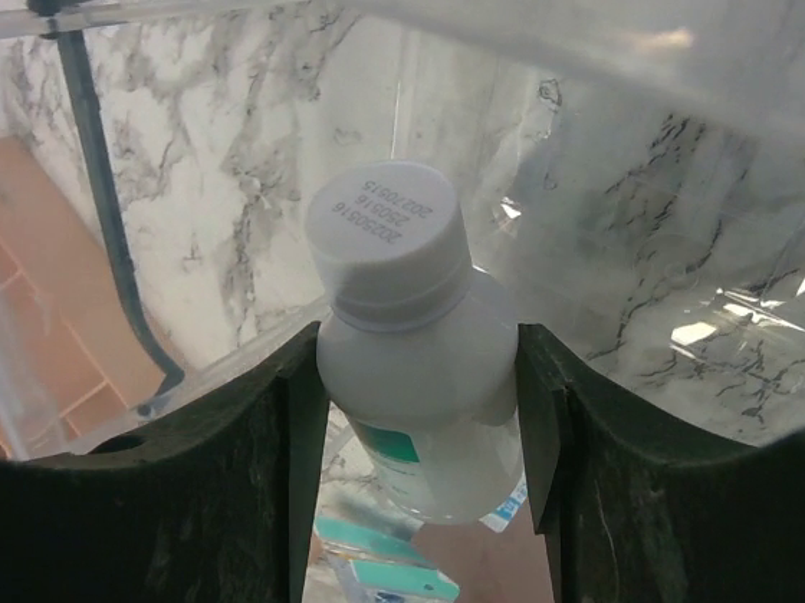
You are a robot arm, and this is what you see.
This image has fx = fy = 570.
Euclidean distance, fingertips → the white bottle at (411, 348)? Approximately 3.3 centimeters.
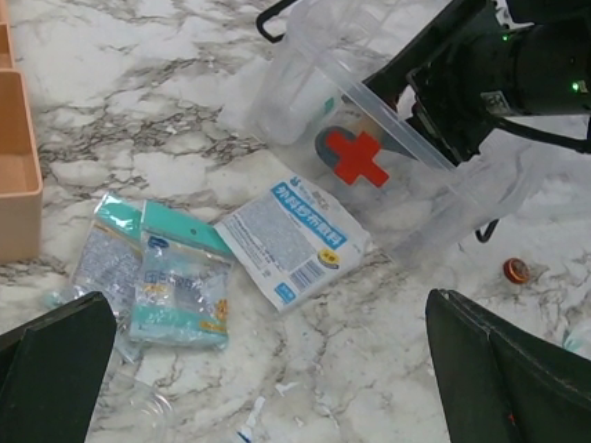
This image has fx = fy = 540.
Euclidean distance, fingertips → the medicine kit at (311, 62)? Approximately 27.3 centimeters.
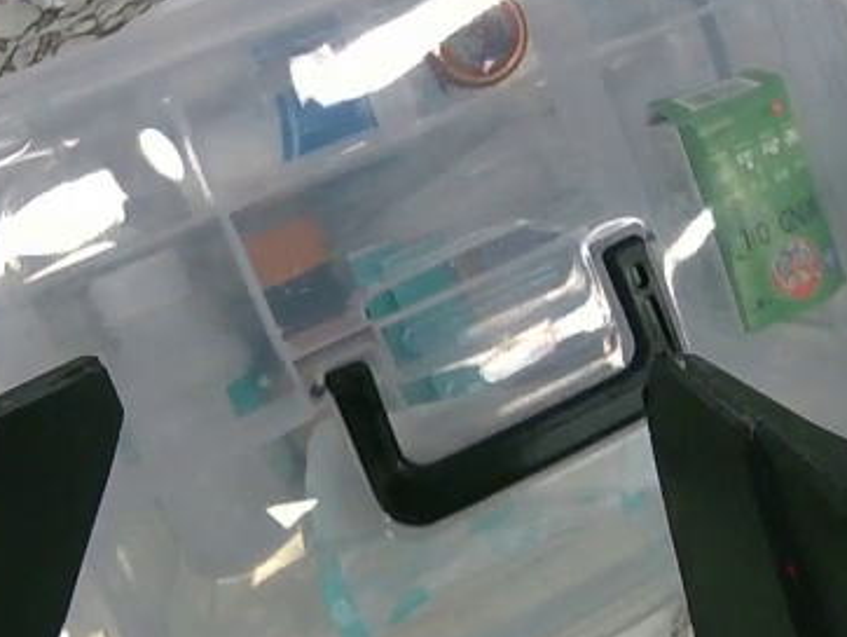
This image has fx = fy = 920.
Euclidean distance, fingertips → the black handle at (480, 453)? Approximately 6.2 centimeters.
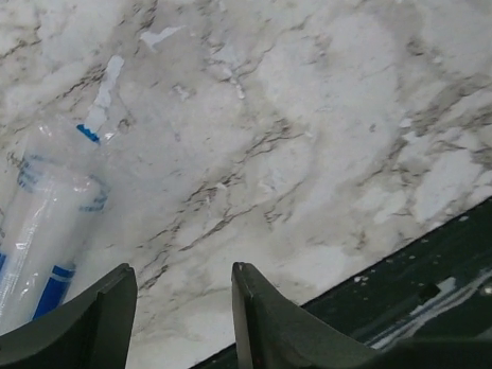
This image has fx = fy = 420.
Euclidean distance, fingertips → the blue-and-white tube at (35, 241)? Approximately 5.9 centimeters.
